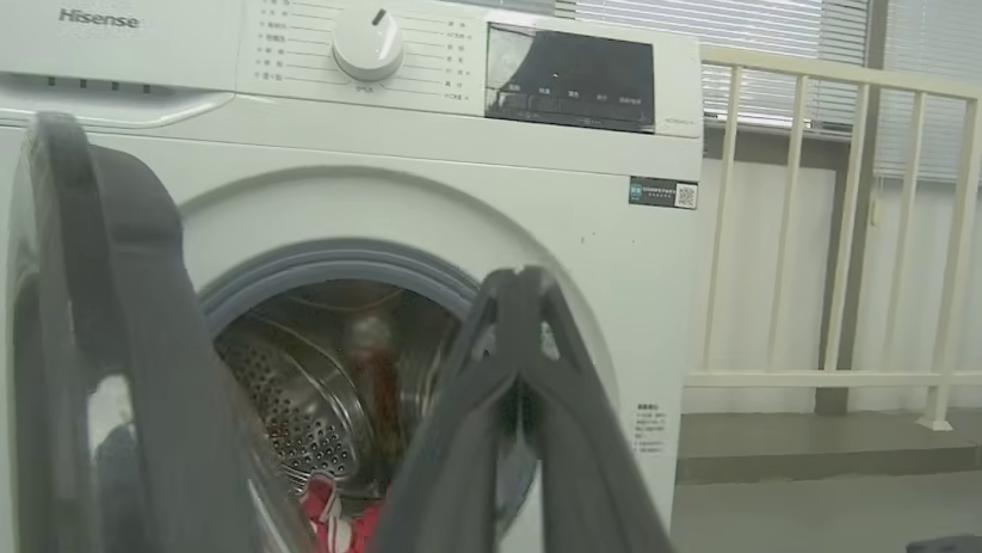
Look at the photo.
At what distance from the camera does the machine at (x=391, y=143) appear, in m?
0.470m
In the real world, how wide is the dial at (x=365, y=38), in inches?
2.1in
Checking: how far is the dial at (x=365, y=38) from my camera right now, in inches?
17.9in
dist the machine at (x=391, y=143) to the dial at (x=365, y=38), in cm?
8.4cm
